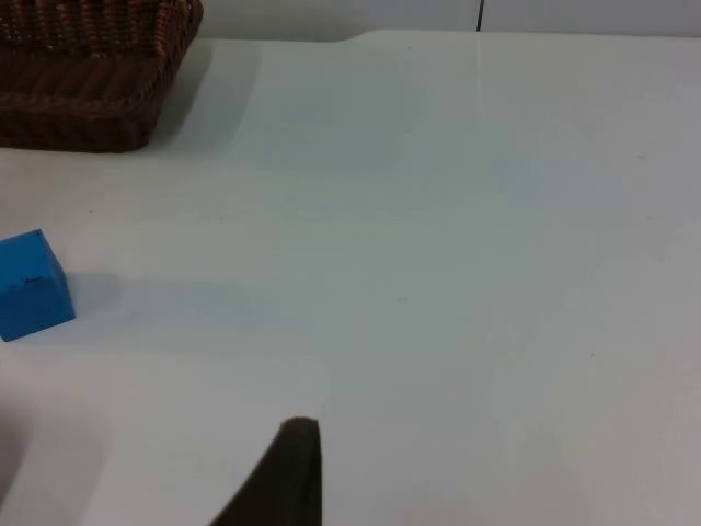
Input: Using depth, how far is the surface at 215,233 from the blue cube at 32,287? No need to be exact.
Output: approx 14 centimetres
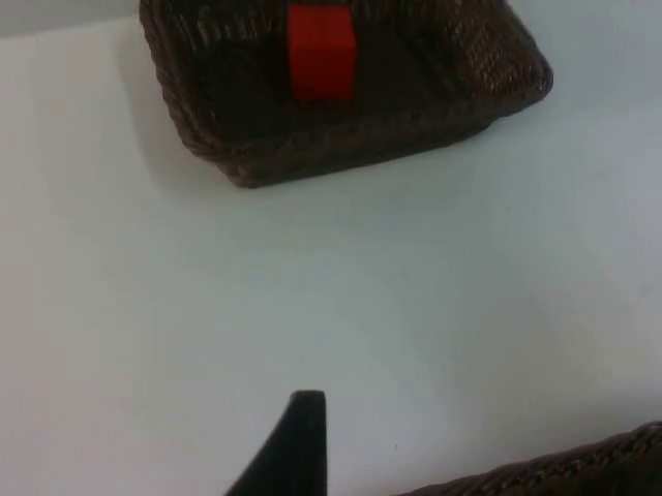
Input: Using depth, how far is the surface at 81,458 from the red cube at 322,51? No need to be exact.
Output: approx 33 centimetres
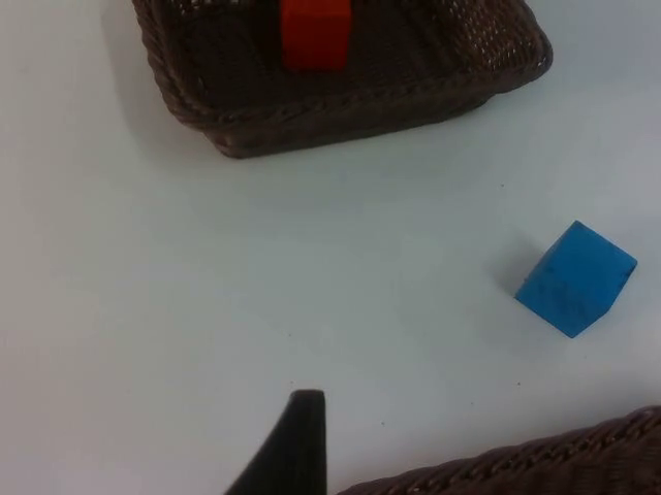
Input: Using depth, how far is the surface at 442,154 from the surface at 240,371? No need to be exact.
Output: approx 24 centimetres
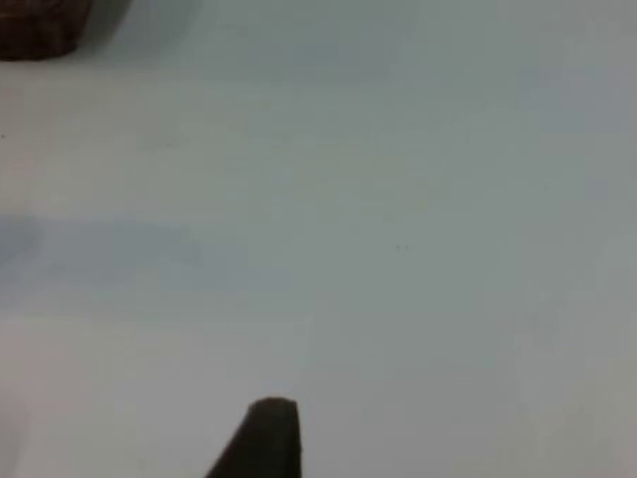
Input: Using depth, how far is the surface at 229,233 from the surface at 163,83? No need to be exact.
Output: approx 14 centimetres
